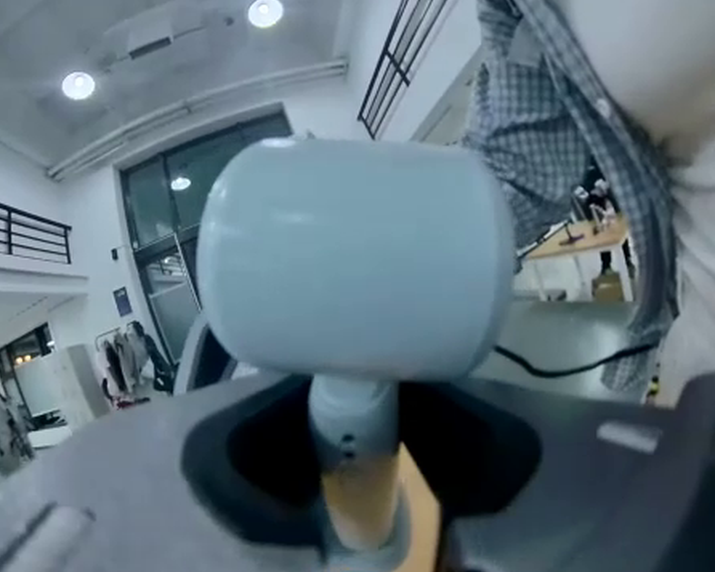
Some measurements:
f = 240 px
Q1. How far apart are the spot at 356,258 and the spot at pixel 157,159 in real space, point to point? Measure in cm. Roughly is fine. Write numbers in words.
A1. five hundred nine centimetres

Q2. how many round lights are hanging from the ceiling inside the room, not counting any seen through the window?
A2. there are two round ceiling lights.

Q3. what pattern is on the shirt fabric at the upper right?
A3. it has a checked plaid pattern.

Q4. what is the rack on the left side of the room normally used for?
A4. hanging up clothes

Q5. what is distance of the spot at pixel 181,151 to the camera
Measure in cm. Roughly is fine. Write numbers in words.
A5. three hundred eighteen centimetres

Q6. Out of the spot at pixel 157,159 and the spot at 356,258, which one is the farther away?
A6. the spot at pixel 157,159

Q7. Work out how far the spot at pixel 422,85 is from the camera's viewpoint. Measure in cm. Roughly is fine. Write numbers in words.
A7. two hundred three centimetres

